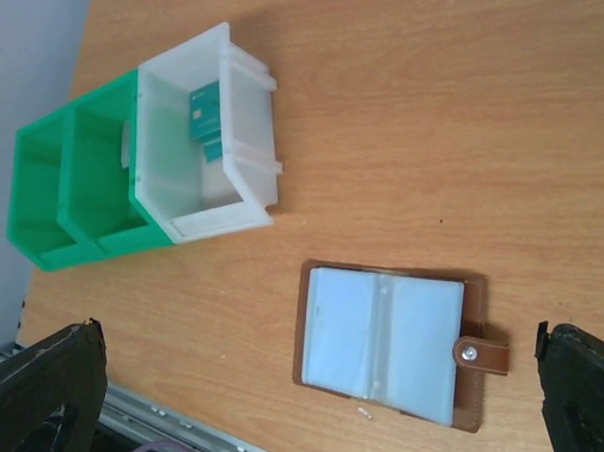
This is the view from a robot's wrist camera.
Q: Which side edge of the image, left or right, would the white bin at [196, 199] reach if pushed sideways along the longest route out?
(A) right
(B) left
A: (A)
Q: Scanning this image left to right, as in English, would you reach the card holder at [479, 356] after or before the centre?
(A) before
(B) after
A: (B)
